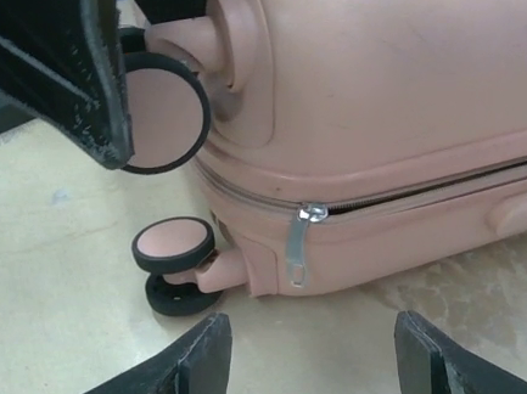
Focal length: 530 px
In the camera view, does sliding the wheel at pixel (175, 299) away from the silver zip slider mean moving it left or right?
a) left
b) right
a)
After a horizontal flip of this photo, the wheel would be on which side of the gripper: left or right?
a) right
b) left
a)
